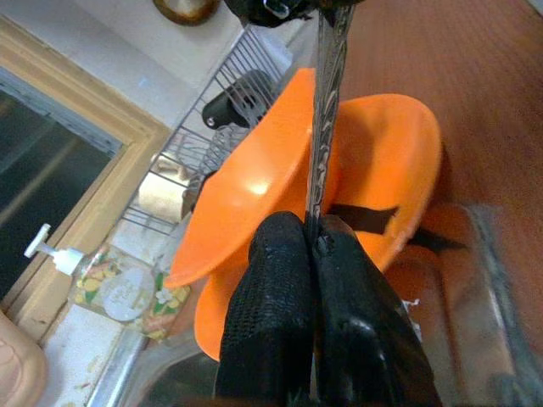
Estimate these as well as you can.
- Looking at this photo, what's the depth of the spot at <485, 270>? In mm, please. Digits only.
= 136
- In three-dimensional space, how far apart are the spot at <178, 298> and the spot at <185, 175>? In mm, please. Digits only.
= 182
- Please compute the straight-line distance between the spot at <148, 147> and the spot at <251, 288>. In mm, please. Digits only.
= 685
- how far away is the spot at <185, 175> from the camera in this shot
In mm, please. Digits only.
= 510
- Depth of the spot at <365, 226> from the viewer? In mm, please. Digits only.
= 193
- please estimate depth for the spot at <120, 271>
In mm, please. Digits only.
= 398
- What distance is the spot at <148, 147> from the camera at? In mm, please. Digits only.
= 689
